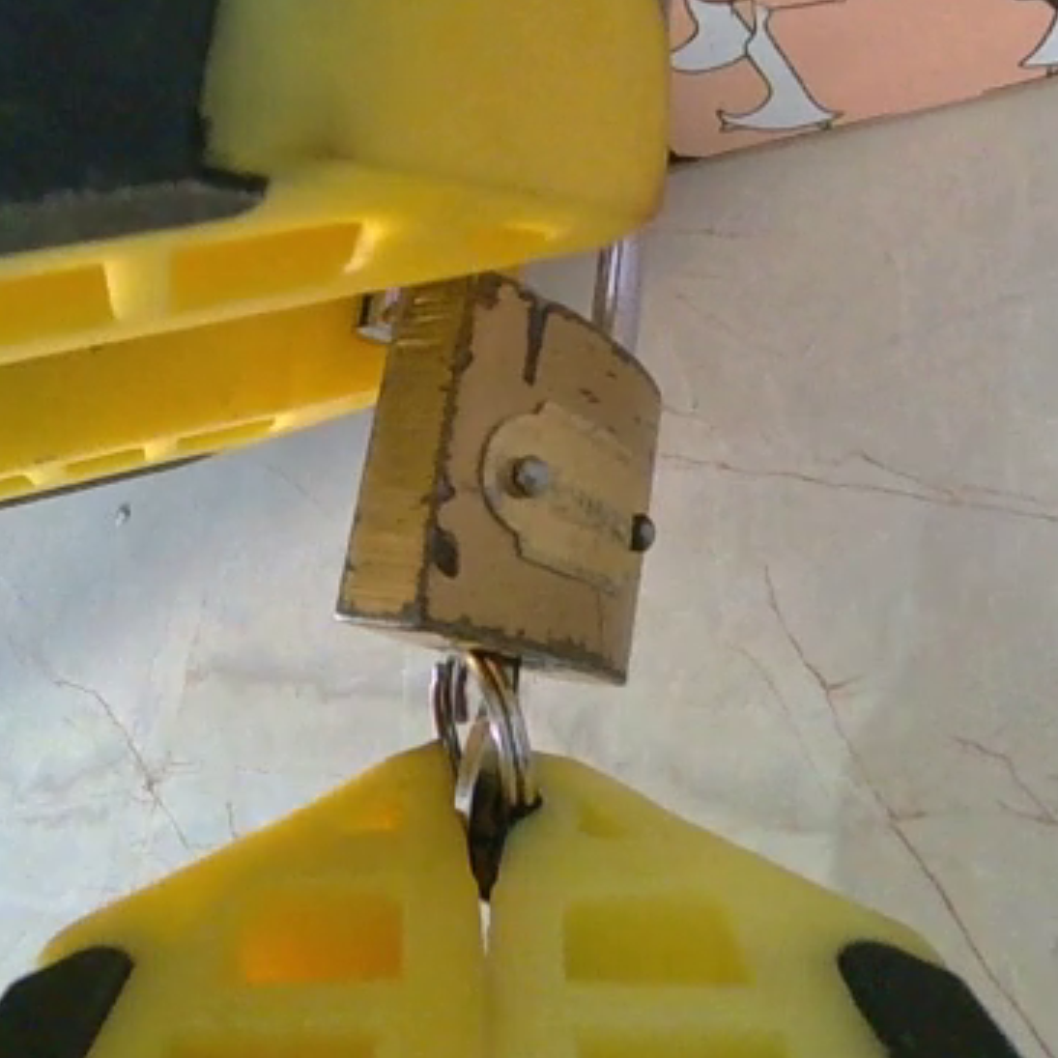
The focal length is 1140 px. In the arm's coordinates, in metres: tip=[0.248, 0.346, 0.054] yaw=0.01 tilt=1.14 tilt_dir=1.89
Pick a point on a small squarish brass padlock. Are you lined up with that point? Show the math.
Small squarish brass padlock: at (505, 482)
Spot straight below the gripper: (701, 898)
Offset right in the image ≈ 0.015 m (measured parallel to the ground, though from here the point appears left of the landing spot)
Offset up in the image ≈ 0.018 m
Image right, in the arm's axes = (cos(yaw), sin(yaw)) = (cos(0.01), sin(0.01)) = (1.000, 0.010)
Image up, in the arm's axes = (-sin(yaw), cos(yaw)) = (-0.010, 1.000)
Move = offset right × image right + offset up × image up = 0.015 × (1.000, 0.010) + 0.018 × (-0.010, 1.000) = (0.015, 0.018) m
Target = tip + move = (0.248, 0.346) + (0.015, 0.018) = (0.263, 0.364) m
Length of the move = √(0.015² + 0.018²) = 0.023 m
Lined up (within 0.02 m)? 0.023 ≥ 0.02, so no
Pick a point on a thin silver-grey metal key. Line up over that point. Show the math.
Thin silver-grey metal key: at (479, 734)
Spot straight below the gripper: (701, 898)
Offset right in the image ≈ 0.005 m (measured parallel to the ground, though from here the point appears left of the landing spot)
Offset up in the image ≈ 0.004 m
Image right, in the arm's axes = (cos(yaw), sin(yaw)) = (cos(0.01), sin(0.01)) = (1.000, 0.010)
Image up, in the arm's axes = (-sin(yaw), cos(yaw)) = (-0.010, 1.000)
Move = offset right × image right + offset up × image up = 0.005 × (1.000, 0.010) + 0.004 × (-0.010, 1.000) = (0.005, 0.004) m
Target = tip + move = (0.248, 0.346) + (0.005, 0.004) = (0.253, 0.350) m
Length of the move = √(0.005² + 0.004²) = 0.006 m
Lined up already (within 0.02 m)? 0.006 < 0.02, so yes
